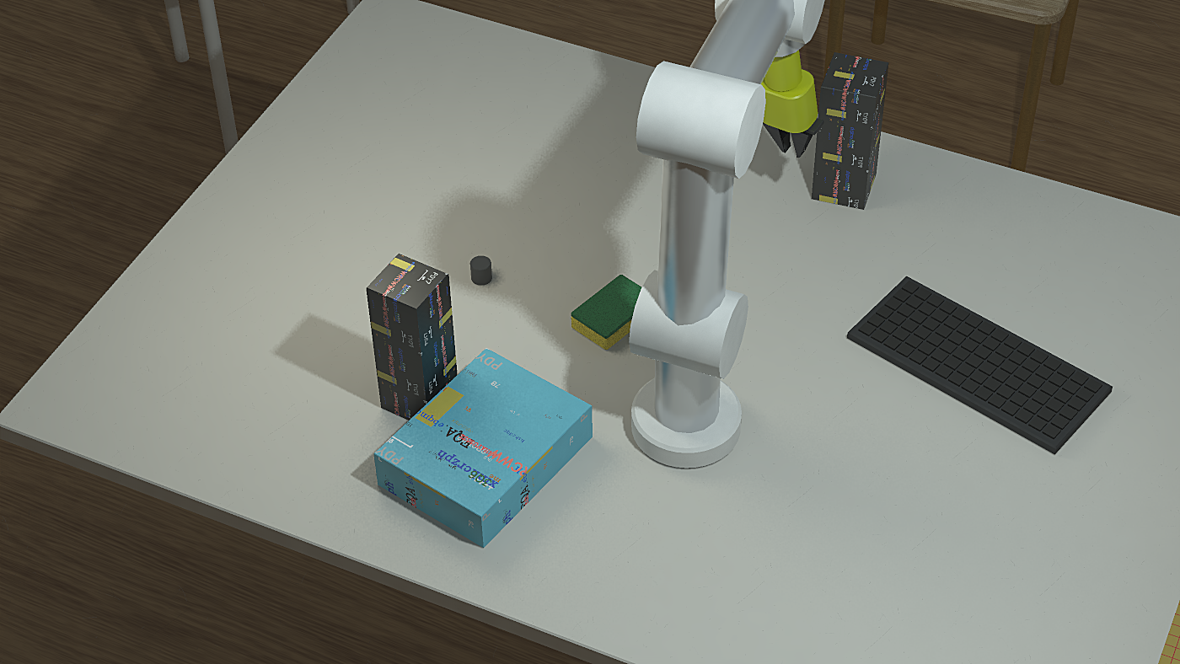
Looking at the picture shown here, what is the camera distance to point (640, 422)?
8.266 feet

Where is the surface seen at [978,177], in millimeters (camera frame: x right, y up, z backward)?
(524, 208, -2863)

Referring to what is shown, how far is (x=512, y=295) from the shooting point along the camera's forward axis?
2.719 meters

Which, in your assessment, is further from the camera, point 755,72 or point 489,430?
point 489,430

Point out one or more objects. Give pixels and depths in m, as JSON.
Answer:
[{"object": "keyboard", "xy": [980, 364], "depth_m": 2.605}, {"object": "cylinder", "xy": [480, 270], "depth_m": 2.712}]

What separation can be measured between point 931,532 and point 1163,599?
10.47 inches

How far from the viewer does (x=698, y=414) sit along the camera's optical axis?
248.7 centimetres

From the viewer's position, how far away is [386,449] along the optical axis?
8.089 feet

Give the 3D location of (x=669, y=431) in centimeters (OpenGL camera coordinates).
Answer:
(9.4, -11.8, -250.9)

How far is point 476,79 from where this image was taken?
3020 mm

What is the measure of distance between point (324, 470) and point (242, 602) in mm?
1022

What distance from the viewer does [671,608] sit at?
2.374 metres

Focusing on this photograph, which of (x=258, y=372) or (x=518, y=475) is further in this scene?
(x=258, y=372)

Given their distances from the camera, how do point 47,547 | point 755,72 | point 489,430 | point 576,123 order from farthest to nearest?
point 47,547
point 576,123
point 489,430
point 755,72

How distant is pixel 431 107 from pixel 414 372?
60.2 centimetres

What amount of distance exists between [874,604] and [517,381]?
500mm

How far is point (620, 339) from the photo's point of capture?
2.660 metres

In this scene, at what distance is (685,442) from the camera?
249.7 centimetres
